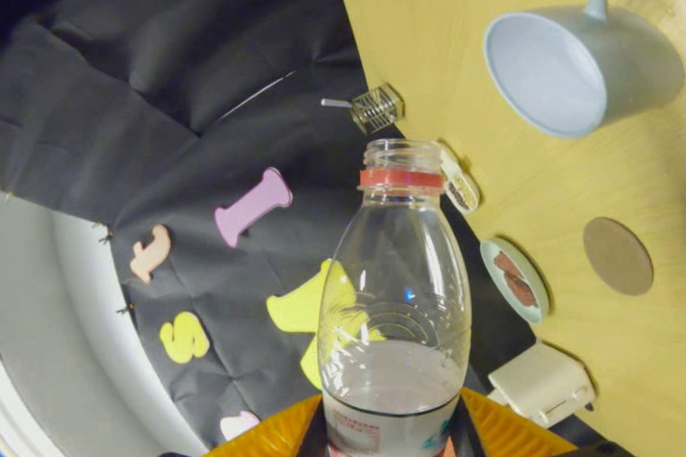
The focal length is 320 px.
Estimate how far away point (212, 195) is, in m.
0.962
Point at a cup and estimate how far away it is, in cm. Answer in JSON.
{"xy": [603, 79], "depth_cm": 8.5}
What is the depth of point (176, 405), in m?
1.044
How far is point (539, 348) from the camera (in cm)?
60.1
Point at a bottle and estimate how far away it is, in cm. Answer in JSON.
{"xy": [394, 312], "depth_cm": 10.2}
